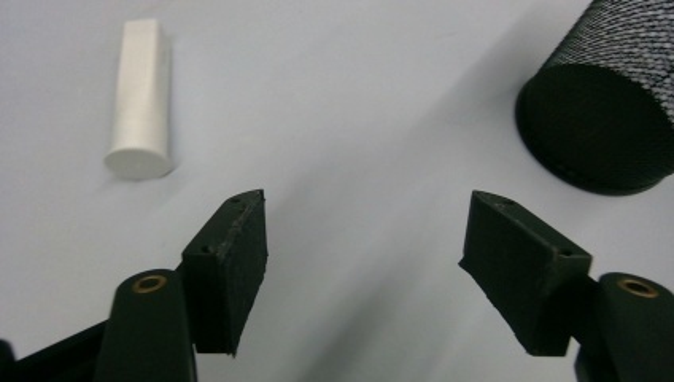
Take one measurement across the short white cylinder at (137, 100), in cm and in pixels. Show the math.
True size ~ 2.6 cm
Edge pixels: (115, 100), (170, 100)
Apparent size = 170 - 115 = 55 px
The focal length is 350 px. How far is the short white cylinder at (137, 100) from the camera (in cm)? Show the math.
Distance = focal length * true size / apparent size = 350 * 2.6 / 55 = 16.5 cm
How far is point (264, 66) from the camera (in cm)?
20.9
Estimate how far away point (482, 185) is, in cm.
17.5
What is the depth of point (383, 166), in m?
0.179
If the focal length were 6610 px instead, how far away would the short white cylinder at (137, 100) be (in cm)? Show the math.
Distance = focal length * true size / apparent size = 6610 * 2.6 / 55 = 312.5 cm
